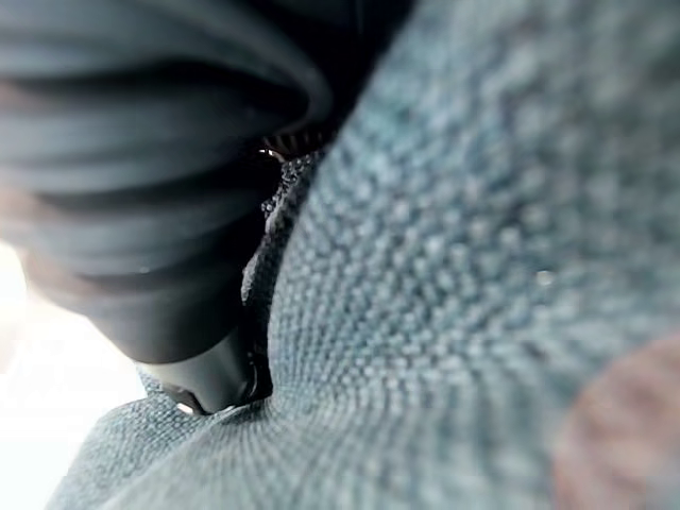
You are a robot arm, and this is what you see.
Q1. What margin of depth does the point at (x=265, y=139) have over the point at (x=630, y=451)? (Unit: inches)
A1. Around 1.0in deeper.

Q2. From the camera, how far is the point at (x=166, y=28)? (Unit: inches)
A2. Approximately 1.1in.

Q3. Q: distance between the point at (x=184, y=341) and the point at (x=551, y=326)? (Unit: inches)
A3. Somewhere around 2.3in.

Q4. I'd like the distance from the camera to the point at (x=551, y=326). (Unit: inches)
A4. Around 1.3in.

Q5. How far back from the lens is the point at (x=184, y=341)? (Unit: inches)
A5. It's roughly 2.4in from the lens.

